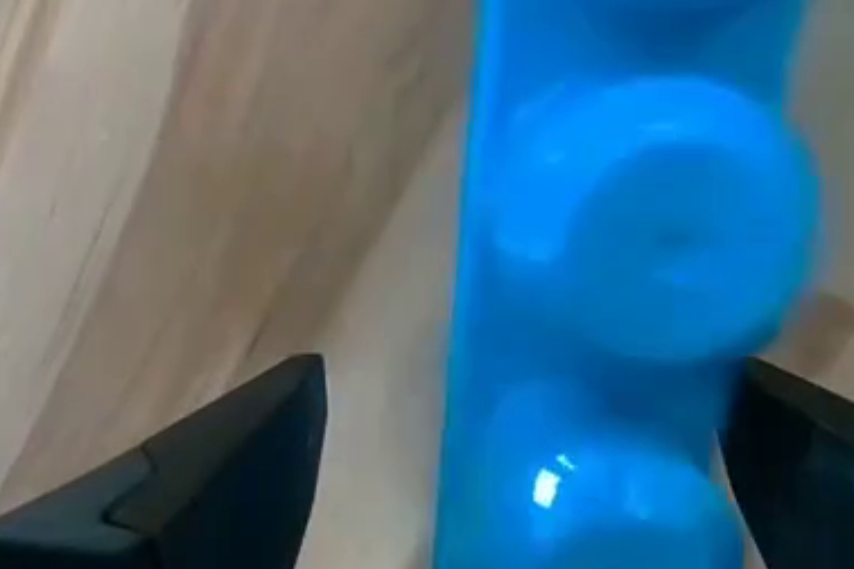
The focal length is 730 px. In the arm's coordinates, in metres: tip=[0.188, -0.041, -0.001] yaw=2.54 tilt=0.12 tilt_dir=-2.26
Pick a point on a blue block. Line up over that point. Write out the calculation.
Blue block: at (638, 258)
Spot straight below the gripper: (528, 391)
Gap right in the picture ≈ 0.008 m
Gap up in the picture ≈ 0.027 m
Picture right, in the arm's axes = (cos(yaw), sin(yaw)) = (cos(2.54), sin(2.54)) = (-0.824, 0.566)
Picture up, in the arm's axes = (-sin(yaw), cos(yaw)) = (-0.566, -0.824)
Move = gap right · picture right + gap up · picture up = 0.008 · (-0.824, 0.566) + 0.027 · (-0.566, -0.824) = (-0.022, -0.018) m
Target = tip + move = (0.188, -0.041) + (-0.022, -0.018) = (0.166, -0.059) m
Length of the move = √((-0.022)² + (-0.018)²) = 0.028 m
Already lined up (within 0.02 m)? 0.028 ≥ 0.02, so no
